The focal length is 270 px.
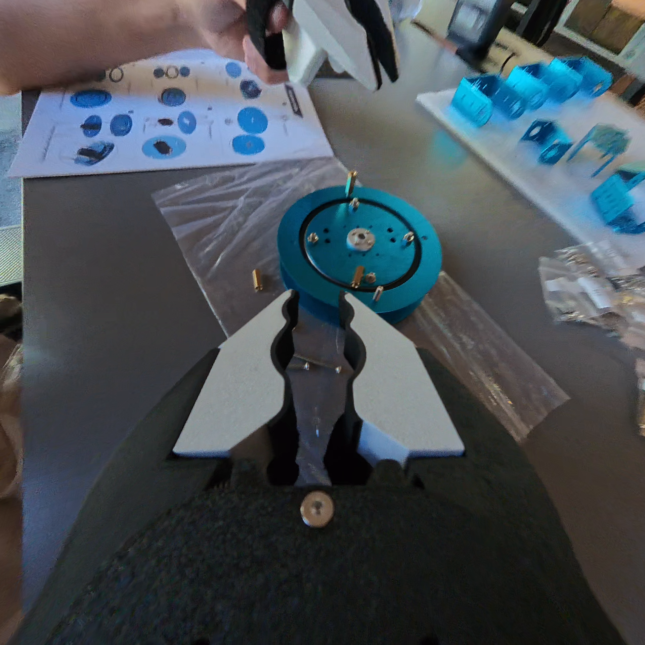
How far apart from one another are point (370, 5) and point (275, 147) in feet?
0.45

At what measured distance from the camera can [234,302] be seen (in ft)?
0.64

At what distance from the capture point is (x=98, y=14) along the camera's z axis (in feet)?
0.82

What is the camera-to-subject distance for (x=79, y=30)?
258 millimetres

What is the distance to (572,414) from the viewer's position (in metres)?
0.18

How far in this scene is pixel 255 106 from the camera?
0.31 meters

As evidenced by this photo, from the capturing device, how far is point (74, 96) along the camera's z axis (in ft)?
0.95

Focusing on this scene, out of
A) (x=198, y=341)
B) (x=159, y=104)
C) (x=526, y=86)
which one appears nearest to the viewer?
(x=198, y=341)

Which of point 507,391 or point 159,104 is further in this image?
point 159,104

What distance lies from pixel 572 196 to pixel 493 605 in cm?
37.7

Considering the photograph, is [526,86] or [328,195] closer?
[328,195]

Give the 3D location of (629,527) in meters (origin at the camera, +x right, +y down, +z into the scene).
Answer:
(0.169, 0.113, 0.149)

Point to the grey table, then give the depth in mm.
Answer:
(104,296), 187 mm

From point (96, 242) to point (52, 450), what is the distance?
14.7 cm

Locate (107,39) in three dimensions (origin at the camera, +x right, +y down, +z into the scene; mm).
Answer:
(-211, -279, 266)

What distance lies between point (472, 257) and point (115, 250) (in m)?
0.29

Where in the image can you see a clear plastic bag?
[223, 216]

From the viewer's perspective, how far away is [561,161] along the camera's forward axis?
12.11 inches

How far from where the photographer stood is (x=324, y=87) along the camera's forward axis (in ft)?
1.14
